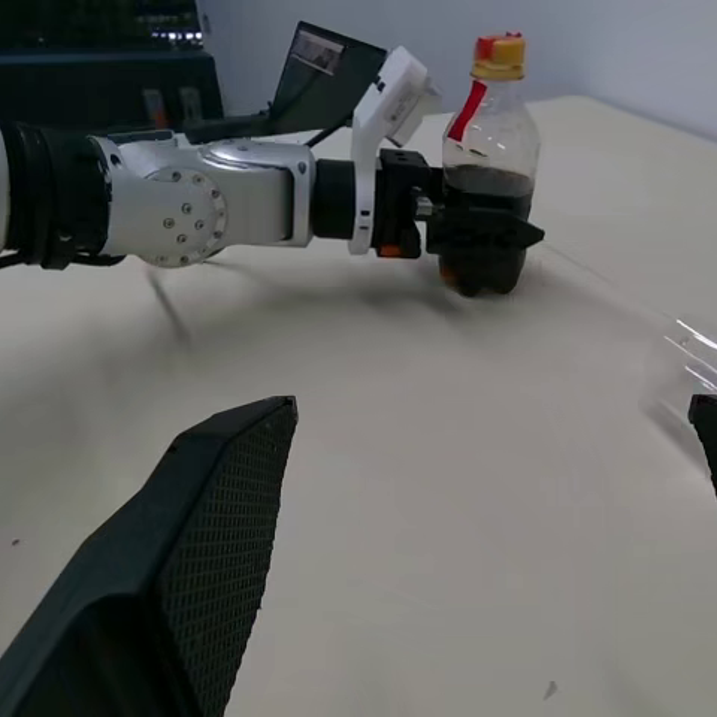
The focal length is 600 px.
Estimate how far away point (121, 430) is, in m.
0.30
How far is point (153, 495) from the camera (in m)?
0.07
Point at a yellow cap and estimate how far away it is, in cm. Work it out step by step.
Position in the image: (499, 53)
Endpoints: (475, 54), (523, 57)
Size in the image = sqrt((523 - 475)^2 + (57 - 54)^2) = 48 px
Real size: about 2.8 cm
Distance = focal length * real size / size in the image = 600 * 2.8 / 48 = 35.0 cm
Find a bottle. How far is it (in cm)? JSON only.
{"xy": [490, 145], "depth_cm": 36.4}
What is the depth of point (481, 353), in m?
0.37
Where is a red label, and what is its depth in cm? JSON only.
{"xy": [480, 88], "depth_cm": 35.9}
